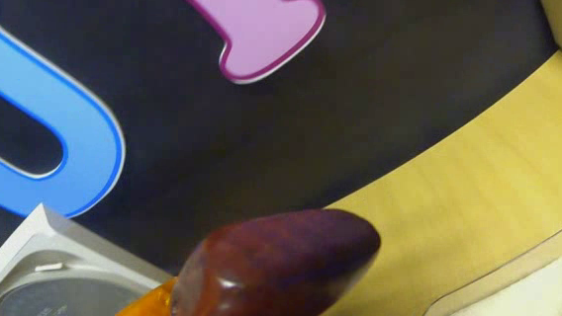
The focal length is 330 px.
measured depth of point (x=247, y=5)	24.4 cm
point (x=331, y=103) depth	35.8 cm
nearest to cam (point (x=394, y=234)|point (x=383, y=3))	point (x=383, y=3)
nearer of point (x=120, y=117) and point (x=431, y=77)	point (x=120, y=117)
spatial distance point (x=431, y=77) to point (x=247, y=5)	26.4 cm
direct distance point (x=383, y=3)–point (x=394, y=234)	36.6 cm
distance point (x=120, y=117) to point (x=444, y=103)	43.1 cm
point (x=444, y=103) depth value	41.9 cm
